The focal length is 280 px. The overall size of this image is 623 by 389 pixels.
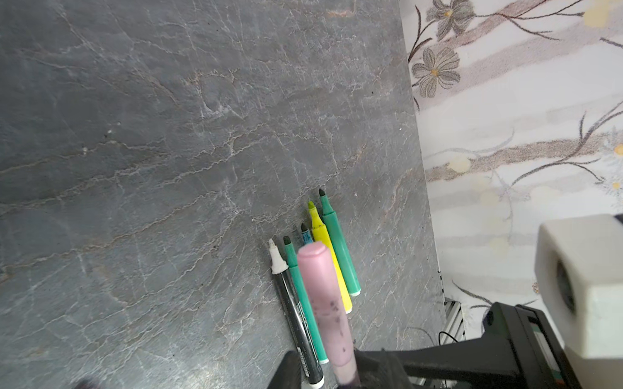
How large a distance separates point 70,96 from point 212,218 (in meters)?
0.10

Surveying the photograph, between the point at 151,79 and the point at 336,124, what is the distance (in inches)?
7.93

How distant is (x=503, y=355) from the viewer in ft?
0.40

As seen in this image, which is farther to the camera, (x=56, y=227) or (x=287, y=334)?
(x=287, y=334)

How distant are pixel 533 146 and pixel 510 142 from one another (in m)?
0.04

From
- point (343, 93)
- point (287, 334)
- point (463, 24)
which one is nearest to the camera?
point (287, 334)

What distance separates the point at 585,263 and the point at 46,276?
0.22 m

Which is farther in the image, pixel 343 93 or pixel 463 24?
pixel 463 24

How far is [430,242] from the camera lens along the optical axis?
544mm

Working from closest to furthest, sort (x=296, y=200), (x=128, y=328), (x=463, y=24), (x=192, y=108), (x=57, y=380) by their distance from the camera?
(x=57, y=380) → (x=128, y=328) → (x=192, y=108) → (x=296, y=200) → (x=463, y=24)

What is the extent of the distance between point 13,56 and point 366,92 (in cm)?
35.2

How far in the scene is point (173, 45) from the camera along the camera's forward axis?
207mm

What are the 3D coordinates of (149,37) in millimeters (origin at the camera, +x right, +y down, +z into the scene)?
(-103, -95, 197)

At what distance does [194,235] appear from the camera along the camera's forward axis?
20.0 centimetres

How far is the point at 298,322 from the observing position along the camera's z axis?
24.2cm

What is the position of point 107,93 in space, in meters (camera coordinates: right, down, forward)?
(-0.115, -0.054, 0.176)

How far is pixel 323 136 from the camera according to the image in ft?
1.05

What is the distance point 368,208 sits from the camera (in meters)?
0.38

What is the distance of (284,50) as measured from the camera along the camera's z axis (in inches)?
11.43

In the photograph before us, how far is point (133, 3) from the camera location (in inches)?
7.56

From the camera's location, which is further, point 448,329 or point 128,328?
point 448,329

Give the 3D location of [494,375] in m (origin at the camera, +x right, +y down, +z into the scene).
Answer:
(0.083, 0.076, 0.114)

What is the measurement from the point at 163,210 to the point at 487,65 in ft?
2.07
